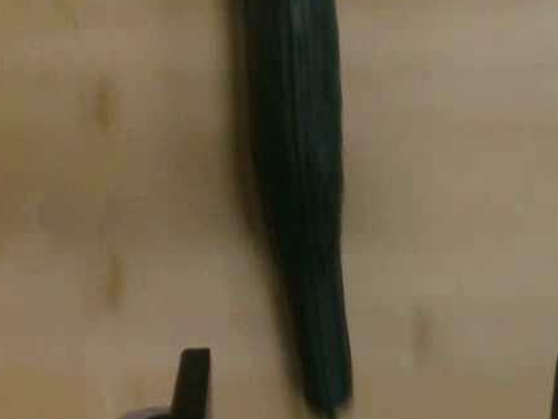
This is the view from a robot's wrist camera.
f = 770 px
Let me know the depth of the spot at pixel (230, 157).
It's 12.3 inches away.
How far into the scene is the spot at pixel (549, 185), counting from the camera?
Depth: 12.4 inches.
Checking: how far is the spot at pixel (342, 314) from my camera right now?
Its depth is about 11.8 inches.
